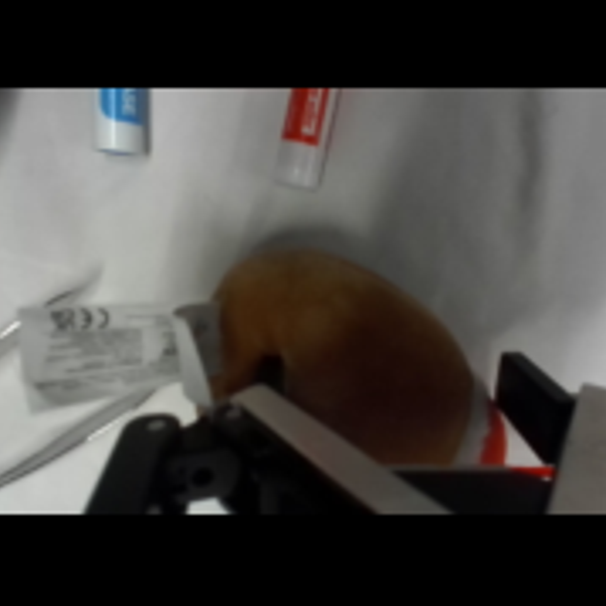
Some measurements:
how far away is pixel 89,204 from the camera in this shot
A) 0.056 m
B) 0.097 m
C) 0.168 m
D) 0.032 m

C

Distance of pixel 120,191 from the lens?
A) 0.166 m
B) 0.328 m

A

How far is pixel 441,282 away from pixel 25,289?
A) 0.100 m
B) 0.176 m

B

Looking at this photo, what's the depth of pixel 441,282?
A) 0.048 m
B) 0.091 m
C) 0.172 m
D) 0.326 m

C

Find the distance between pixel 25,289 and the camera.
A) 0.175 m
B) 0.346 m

A

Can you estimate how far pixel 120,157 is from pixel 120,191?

0.013 m

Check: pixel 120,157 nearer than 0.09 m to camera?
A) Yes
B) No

B

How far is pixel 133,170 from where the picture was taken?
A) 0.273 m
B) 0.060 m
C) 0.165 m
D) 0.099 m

C

